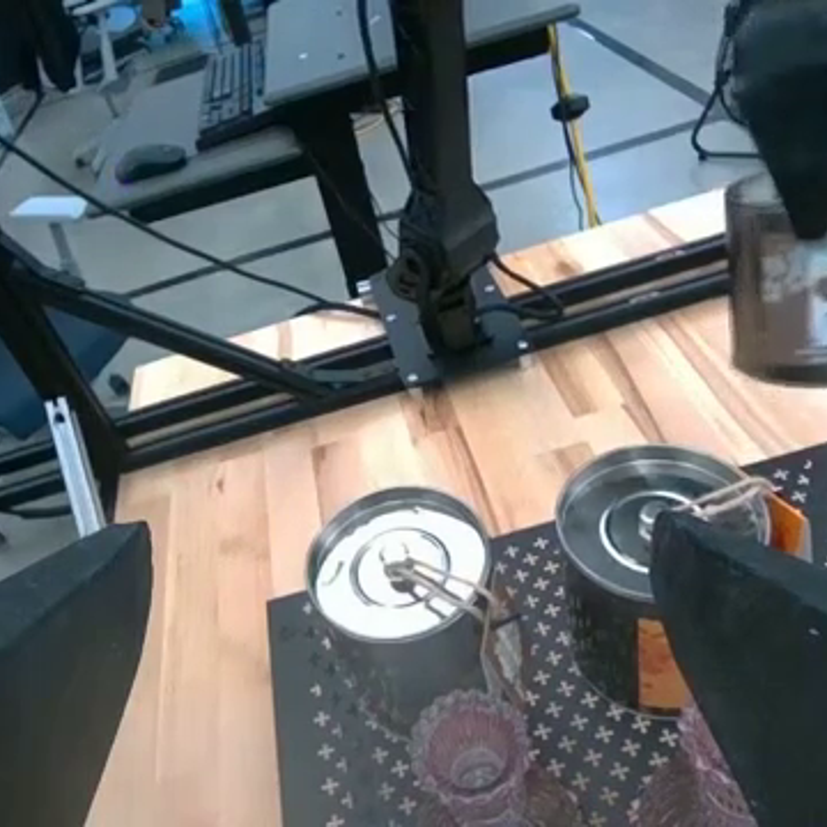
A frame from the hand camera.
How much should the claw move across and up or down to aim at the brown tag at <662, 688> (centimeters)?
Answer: right by 12.0 cm; down by 15.1 cm
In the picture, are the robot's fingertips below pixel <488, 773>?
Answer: no
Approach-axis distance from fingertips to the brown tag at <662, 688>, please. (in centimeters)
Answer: 14.6 cm
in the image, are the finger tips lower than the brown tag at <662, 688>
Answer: no
